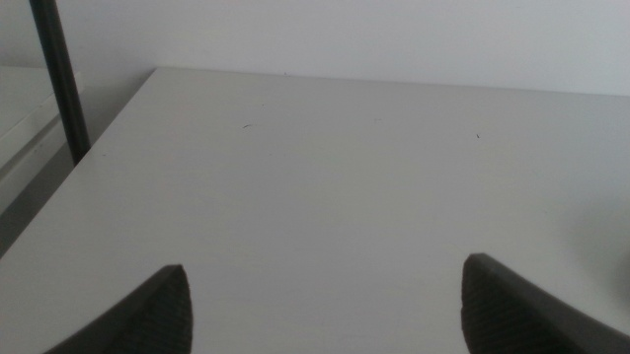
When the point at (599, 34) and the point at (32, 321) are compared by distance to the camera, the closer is the point at (32, 321).
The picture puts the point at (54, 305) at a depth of 28.4 cm.
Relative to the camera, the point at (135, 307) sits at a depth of 9.2 cm.
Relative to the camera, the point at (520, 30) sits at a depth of 58.4 cm.
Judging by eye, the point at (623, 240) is 38.6 cm from the camera.
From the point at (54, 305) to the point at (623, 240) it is 44.3 cm.
